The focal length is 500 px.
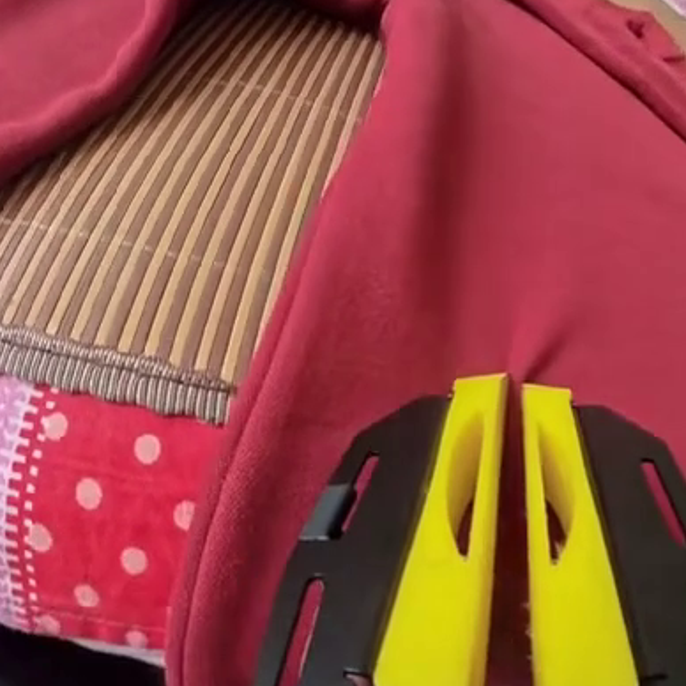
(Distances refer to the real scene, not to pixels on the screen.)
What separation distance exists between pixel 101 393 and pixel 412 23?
22.1 centimetres

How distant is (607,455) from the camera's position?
8.7 cm

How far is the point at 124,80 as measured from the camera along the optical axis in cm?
19.6

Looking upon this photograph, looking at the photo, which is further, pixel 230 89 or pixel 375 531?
pixel 230 89

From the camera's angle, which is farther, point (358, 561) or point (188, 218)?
point (188, 218)

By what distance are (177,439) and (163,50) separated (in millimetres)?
201

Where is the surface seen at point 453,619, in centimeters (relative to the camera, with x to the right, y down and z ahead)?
(1.4, 4.1, 6.6)

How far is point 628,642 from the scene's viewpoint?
5.4 centimetres

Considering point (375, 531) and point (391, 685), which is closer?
point (391, 685)

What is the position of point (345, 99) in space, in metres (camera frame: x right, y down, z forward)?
(-0.005, -0.123, 0.245)

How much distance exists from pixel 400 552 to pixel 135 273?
140 mm

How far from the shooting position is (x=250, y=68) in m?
0.243

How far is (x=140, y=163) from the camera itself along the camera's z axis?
199 millimetres

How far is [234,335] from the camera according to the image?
17.1 cm

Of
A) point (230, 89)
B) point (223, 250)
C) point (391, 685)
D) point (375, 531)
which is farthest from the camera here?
point (230, 89)

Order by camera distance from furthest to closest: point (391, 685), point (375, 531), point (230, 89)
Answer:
point (230, 89)
point (375, 531)
point (391, 685)

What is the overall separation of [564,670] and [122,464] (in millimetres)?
136

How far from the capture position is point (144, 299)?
0.560ft

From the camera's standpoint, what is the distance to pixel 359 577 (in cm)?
7.6

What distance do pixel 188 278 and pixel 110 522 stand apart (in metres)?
0.083

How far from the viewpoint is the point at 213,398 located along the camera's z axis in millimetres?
160

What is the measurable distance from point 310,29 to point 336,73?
0.047 m

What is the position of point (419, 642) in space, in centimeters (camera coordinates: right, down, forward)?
(0.9, 4.3, 6.4)
